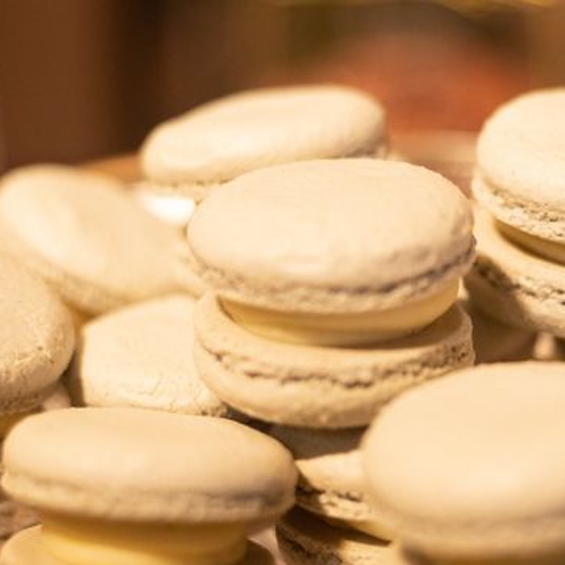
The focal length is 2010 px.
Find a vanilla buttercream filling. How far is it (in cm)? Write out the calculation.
Position in the image: (343, 323)
Edge pixels: (227, 313), (453, 304)
Apparent size = √((453 − 227)² + (313 − 304)²) = 226 px
True size ≈ 3.6 cm
Depth = focal length × true size ÷ apparent size = 2010 × 3.6 ÷ 226 = 32.0 cm
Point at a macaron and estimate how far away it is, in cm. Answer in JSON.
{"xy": [517, 473], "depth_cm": 28.8}
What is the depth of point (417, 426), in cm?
30.0
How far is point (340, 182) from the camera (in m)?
0.334
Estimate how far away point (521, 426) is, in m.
0.297
